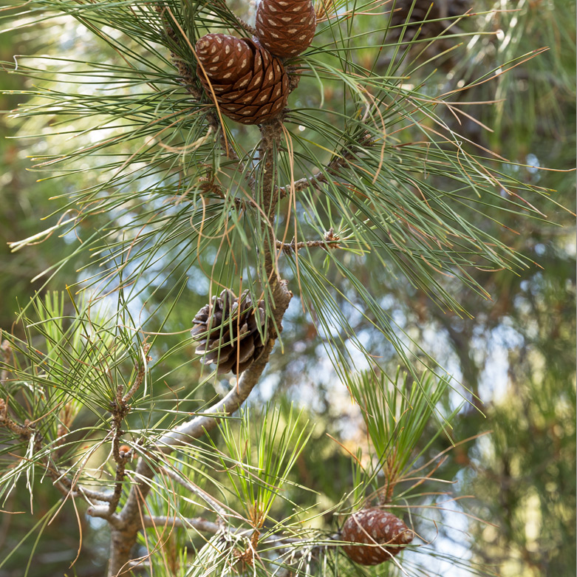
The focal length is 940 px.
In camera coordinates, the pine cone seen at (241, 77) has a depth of 0.596 meters.
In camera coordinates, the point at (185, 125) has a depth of 0.659 meters.
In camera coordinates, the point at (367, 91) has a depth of 0.640 meters.
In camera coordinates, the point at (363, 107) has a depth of 0.688 meters.
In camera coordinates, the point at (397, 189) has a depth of 0.643 meters.
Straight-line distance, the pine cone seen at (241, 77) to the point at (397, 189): 0.137 meters.
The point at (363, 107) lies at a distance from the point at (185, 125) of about 0.133 meters.
